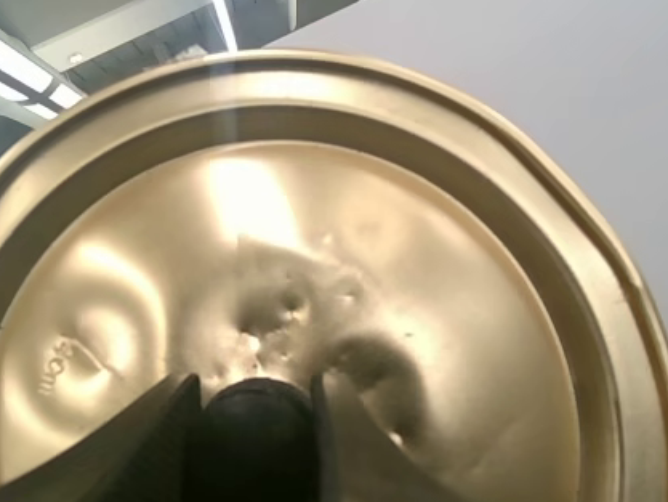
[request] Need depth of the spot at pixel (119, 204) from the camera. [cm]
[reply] 14.1 cm
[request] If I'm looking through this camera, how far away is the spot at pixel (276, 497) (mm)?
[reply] 114 mm
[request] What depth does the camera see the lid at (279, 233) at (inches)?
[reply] 5.5 in
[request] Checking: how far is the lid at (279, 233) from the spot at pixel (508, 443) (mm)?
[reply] 66 mm
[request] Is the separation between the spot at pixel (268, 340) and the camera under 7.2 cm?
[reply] nope
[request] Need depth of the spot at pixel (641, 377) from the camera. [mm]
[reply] 128 mm
